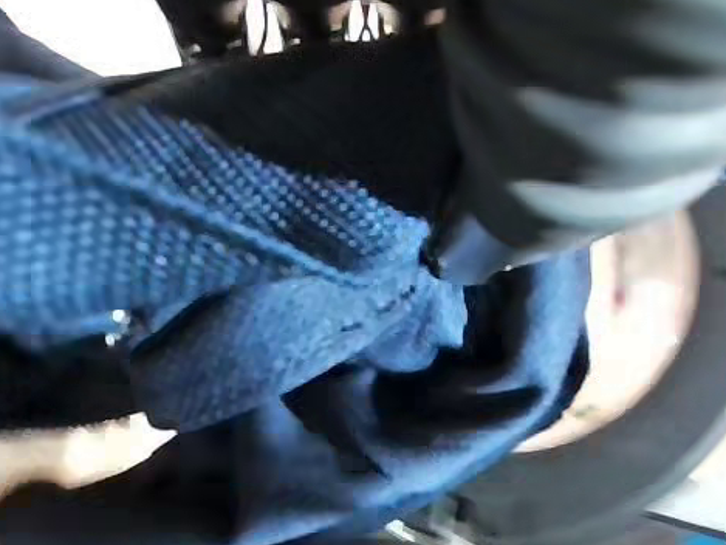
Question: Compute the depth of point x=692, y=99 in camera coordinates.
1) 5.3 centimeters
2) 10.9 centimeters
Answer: 1

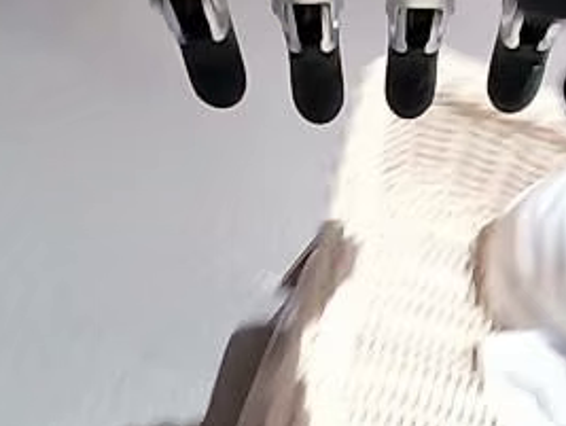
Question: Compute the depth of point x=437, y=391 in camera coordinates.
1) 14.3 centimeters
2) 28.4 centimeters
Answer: 2

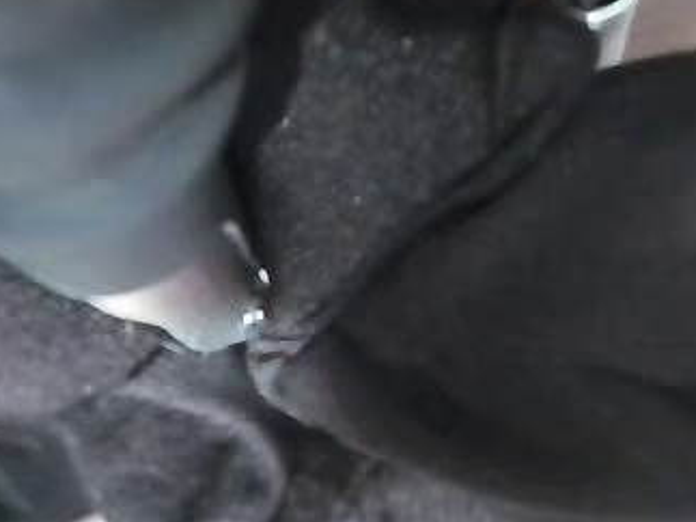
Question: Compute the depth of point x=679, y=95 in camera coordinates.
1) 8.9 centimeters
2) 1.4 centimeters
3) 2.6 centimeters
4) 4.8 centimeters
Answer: 1

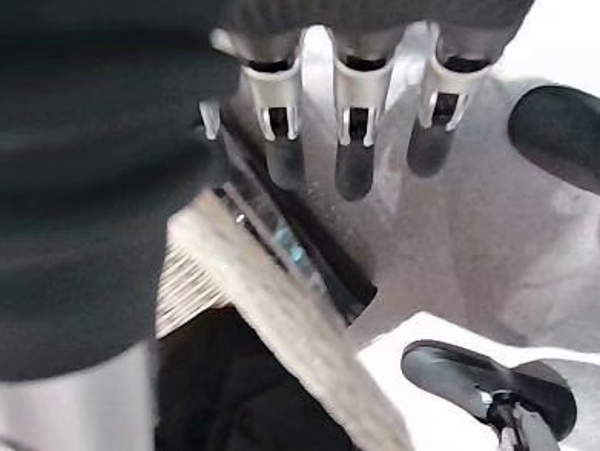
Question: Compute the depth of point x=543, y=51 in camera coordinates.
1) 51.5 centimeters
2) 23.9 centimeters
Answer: 1

